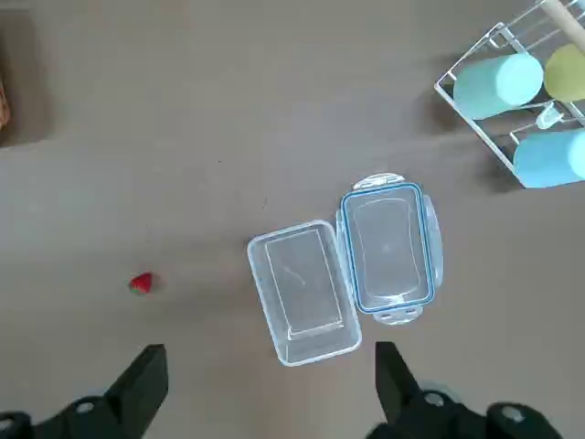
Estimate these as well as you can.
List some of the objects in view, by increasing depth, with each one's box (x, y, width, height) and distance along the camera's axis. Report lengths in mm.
- blue cup: [453, 53, 91, 67]; 425 mm
- blue cup: [513, 129, 72, 59]; 434 mm
- yellow cup: [544, 44, 41, 58]; 444 mm
- white wire rack: [434, 0, 151, 175]; 542 mm
- red strawberry: [129, 273, 25, 21]; 563 mm
- clear plastic lid: [341, 182, 93, 132]; 569 mm
- clear plastic container: [248, 220, 113, 146]; 583 mm

